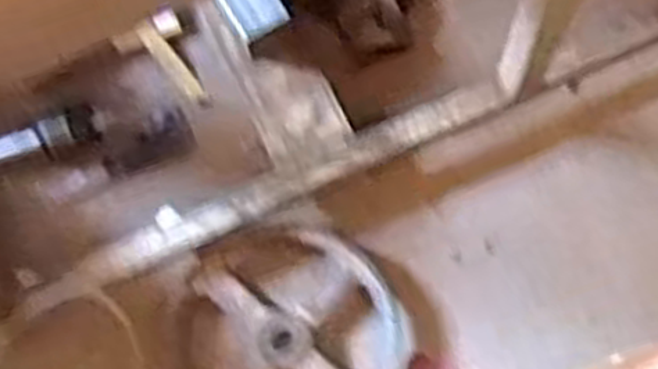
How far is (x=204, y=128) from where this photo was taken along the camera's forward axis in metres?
1.320

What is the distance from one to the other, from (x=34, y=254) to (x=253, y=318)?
0.872ft

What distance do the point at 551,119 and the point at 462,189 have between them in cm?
13.5

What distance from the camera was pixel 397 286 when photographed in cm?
125.9

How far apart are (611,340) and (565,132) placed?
9.96 inches

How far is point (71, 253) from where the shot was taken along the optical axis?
126.2 cm

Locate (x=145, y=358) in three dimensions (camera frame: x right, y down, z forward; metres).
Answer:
(-0.207, 0.196, 1.216)

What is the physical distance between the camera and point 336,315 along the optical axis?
1235 millimetres

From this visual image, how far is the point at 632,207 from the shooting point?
1302 mm

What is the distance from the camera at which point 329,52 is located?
1.272 meters

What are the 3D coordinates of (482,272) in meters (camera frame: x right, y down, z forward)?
(0.182, 0.105, 1.280)

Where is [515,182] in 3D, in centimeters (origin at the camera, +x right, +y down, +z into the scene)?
(22.3, -0.2, 128.9)

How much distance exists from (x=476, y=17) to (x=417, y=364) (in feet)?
1.414

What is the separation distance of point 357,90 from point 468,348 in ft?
1.099

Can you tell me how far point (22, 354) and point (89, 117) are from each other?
285 millimetres

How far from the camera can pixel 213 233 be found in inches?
48.38

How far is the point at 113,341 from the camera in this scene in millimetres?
1215

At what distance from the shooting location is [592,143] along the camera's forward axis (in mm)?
1298
